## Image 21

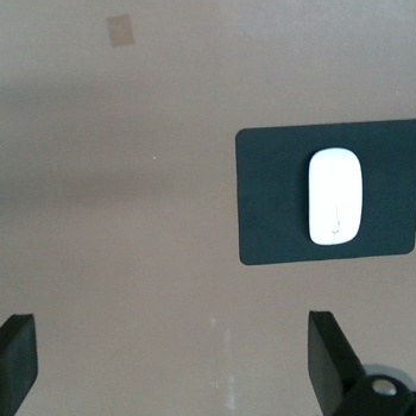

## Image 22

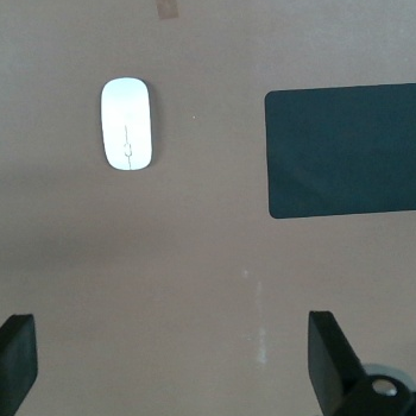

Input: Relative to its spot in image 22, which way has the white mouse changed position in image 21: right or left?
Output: Right
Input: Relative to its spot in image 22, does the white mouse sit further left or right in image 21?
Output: Right
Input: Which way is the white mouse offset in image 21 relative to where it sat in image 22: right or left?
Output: Right
